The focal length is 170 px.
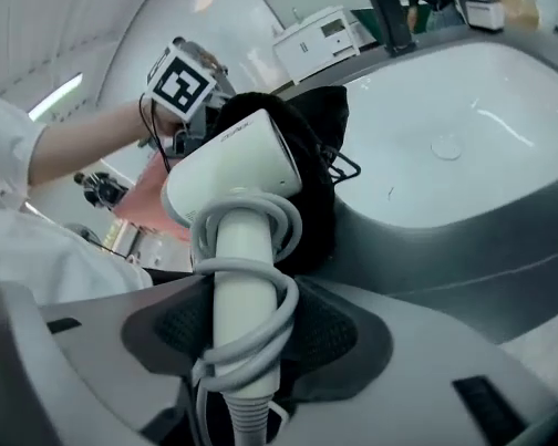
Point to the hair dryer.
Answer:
[233, 174]

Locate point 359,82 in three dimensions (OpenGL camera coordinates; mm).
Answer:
(159, 250, -235)

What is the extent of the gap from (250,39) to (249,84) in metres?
0.736

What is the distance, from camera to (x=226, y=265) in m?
0.084

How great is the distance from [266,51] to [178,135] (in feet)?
9.201

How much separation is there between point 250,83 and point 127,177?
3.565 meters

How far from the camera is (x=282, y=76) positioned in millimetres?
2059

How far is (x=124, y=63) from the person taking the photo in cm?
146.6

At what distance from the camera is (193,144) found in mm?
218

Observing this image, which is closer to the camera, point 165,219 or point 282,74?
point 165,219

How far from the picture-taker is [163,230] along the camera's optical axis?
1.048 metres

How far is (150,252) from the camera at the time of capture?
2.377m

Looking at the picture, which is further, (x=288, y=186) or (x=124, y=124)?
(x=124, y=124)

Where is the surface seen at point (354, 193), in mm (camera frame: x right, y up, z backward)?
(141, 52, -298)

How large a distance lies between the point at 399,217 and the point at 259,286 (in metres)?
0.260

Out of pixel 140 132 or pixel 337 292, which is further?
pixel 140 132

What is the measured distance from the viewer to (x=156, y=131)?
0.611 feet

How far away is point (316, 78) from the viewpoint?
0.293 m
